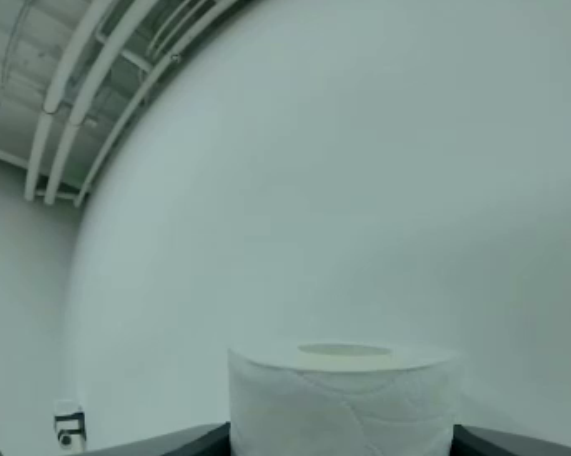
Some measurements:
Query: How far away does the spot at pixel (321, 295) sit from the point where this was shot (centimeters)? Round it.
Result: 19
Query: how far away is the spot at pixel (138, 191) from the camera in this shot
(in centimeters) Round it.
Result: 69
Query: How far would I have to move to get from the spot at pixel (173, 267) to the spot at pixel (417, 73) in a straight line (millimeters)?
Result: 393
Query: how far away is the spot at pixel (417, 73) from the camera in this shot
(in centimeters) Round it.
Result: 23
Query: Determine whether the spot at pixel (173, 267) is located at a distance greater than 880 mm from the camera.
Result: No
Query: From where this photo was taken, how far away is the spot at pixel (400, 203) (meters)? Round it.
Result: 0.18
